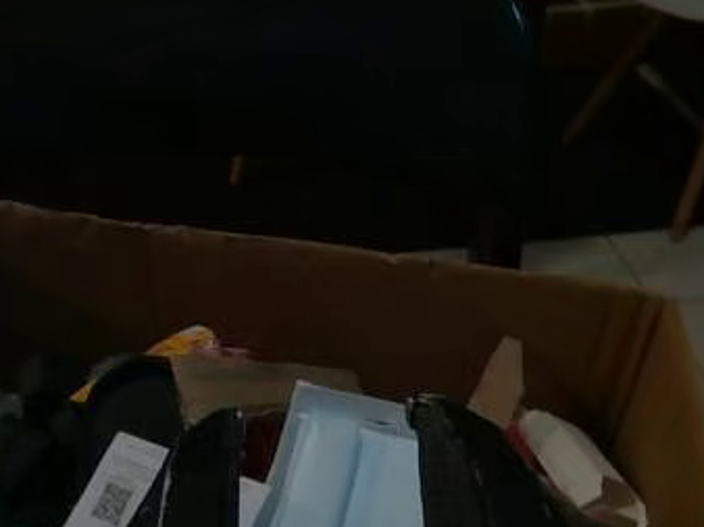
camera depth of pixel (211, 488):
3.3 in.
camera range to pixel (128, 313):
21.7 in.
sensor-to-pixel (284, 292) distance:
20.5 in.
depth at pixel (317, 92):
23.1 in.
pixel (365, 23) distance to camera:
22.5 in.
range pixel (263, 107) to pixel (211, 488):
20.9 in.
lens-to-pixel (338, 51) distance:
22.8 in.
